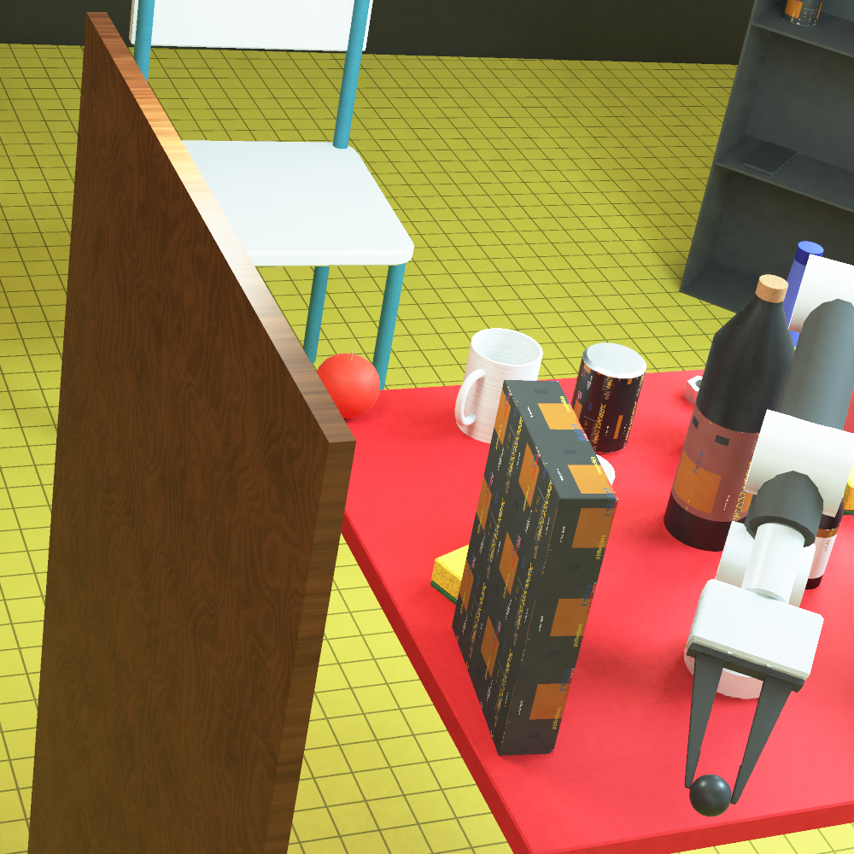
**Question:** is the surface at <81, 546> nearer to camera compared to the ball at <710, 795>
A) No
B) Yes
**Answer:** A

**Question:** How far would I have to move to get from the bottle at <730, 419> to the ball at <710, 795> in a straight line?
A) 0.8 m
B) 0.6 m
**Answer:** B

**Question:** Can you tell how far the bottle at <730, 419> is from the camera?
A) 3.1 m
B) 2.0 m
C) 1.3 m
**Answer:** B

